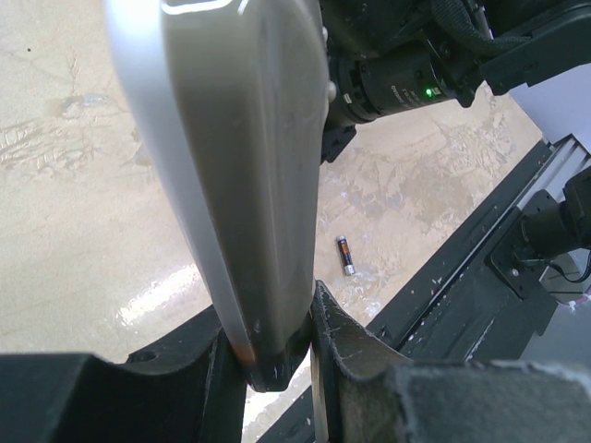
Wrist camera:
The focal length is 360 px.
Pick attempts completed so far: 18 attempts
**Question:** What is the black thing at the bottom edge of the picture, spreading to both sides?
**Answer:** Black gripper fingers

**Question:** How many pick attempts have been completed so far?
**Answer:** 18 attempts

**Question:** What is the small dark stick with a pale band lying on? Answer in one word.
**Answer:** Table

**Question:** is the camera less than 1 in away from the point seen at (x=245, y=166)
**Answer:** no

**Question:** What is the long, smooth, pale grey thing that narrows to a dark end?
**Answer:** It is a long grey object with a glossy, rounded surface, but I can't tell exactly what it is.

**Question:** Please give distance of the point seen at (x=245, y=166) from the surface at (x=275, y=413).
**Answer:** 11.9 in

